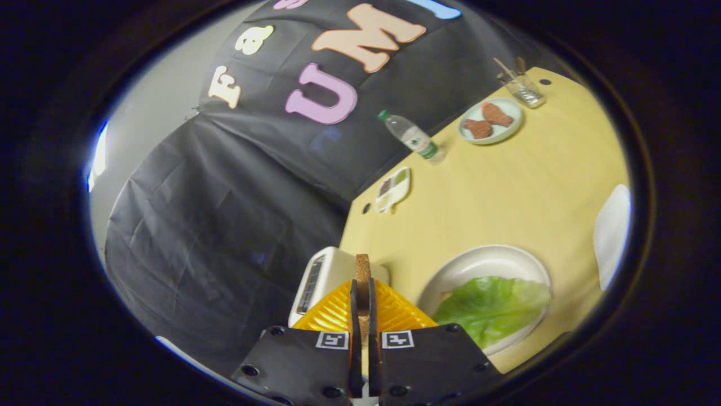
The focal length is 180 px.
Determine whether the round white plate located at column 484, row 262 is positioned at a distance of less than 42 cm from the camera. Reply YES or NO.
YES
Judging from the image, how far is the white toaster located at column 324, row 276 from the small white tray located at column 393, row 190 in cm?
The distance is about 40.3 cm.
In this image, is pixel column 405, row 239 over 73 cm away from the camera? Reply YES or NO.
NO
Out of the table located at column 507, row 192 and the pale green dish located at column 491, row 121, which is closer in?
That's the table.
how far apart pixel column 483, row 303 and the large leafy greens located at column 493, row 307
Give it in cm.
Close to 1.7 cm.
How far does the white toaster located at column 324, row 276 lie from the point of view of this shot in cm?
28.1 cm or so.
